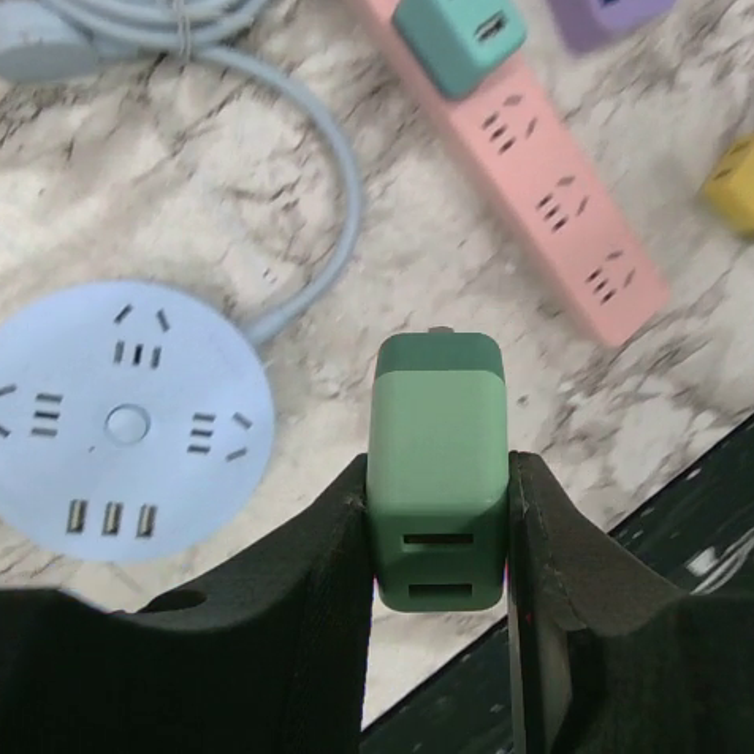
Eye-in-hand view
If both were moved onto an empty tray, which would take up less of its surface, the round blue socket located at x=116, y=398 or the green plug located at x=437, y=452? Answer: The green plug.
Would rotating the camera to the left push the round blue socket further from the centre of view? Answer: No.
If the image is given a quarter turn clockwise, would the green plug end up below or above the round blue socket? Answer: Below.
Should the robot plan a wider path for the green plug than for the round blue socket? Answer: No.
